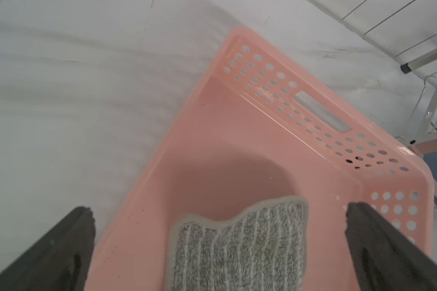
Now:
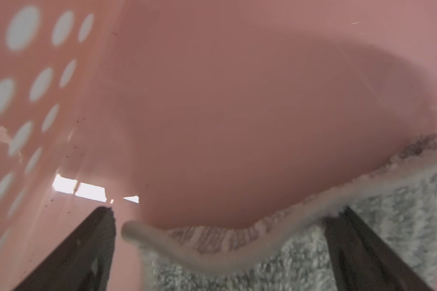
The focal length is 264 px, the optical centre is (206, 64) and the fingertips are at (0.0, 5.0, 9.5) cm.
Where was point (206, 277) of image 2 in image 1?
[206, 228]
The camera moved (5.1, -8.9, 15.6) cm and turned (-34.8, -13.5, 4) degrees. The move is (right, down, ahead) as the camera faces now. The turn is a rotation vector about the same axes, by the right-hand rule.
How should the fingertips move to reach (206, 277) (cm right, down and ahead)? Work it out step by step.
Match in image 1: (206, 228)
Lens distortion: small
Corrected for the turn = (206, 228) rotated by (34.8, 13.5, -4) degrees = (271, 49)
Shift in y = 49 - 277 = -228 px
Pixels from centre = 49 - 64 = -15 px
Depth = (focal length * move down - pixels from centre * move ahead) / shift = (264 * (-8.9) - (-15) * 15.6) / (-228) = (-2349.6 - (-234)) / (-228) = -2115.6 / (-228) = 9.3 cm
Right of the camera ≈ 0.0 cm
Down from the camera ≈ 7.1 cm
From the fingertips = (right, down, depth) - fingertips = (0.0, 7.1, 9.3) - (0.0, 5.0, 9.5) = (0.0, 2.1, -0.2) cm
If I closed now, would that point be between the fingertips? maybe
